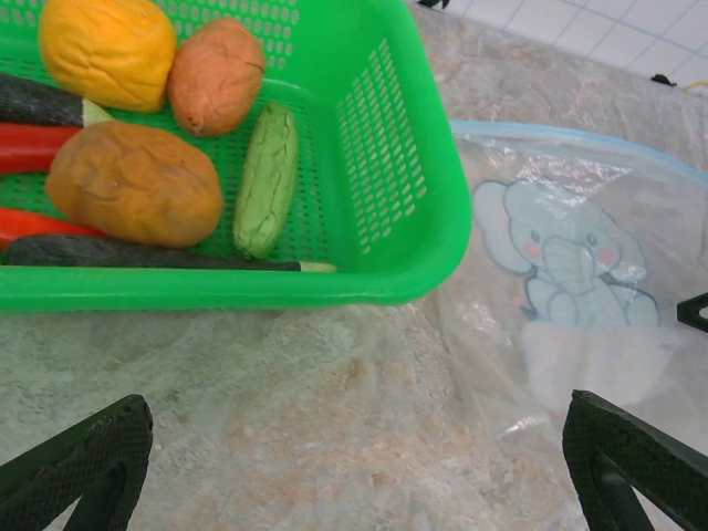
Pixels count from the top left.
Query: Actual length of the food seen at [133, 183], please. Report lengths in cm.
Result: 8.5 cm
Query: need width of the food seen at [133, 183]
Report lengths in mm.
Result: 59 mm
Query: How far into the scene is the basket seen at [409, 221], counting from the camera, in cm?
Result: 24.5 cm
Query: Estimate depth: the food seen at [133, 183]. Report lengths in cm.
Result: 20.8 cm
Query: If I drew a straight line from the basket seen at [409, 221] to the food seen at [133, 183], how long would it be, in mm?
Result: 144 mm
